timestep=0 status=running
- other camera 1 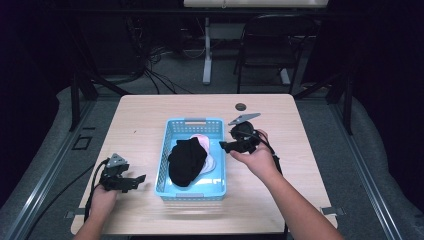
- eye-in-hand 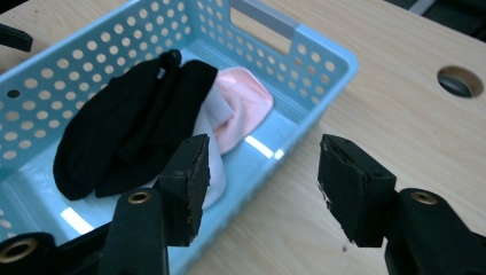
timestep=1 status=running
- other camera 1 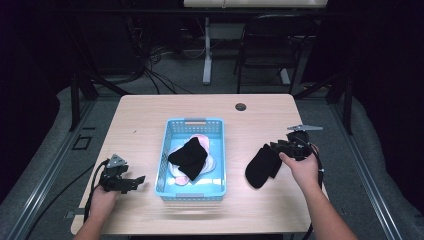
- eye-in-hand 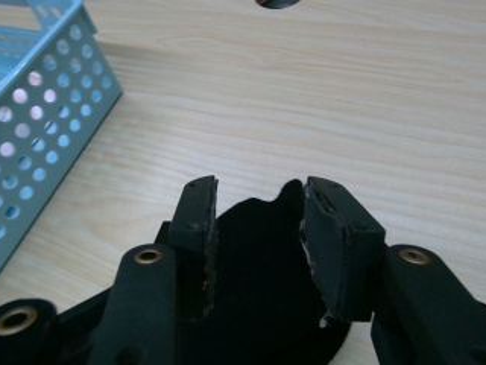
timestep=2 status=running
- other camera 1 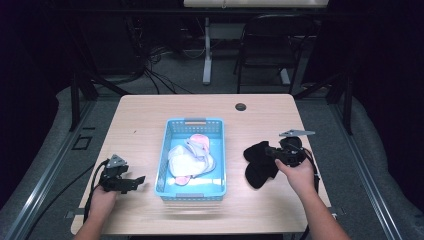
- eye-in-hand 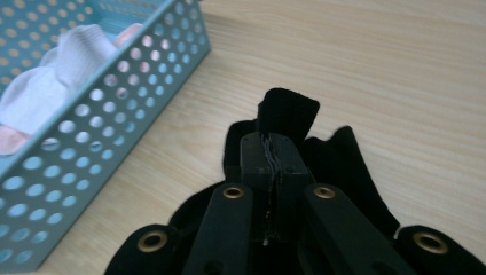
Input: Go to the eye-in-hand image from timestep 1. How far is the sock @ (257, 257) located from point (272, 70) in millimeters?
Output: It's about 158 millimetres.
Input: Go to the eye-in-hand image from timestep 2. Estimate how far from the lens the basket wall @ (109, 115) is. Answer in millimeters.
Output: I'd estimate 198 millimetres.
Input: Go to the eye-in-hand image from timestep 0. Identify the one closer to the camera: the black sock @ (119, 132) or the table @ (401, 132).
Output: Going with the black sock.
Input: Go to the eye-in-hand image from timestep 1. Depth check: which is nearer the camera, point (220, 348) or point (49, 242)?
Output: Point (220, 348), by the look of it.
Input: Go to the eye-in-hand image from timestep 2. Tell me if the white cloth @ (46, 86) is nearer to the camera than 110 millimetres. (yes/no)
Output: no
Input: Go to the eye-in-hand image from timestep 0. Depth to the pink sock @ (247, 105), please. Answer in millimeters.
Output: Around 262 millimetres.
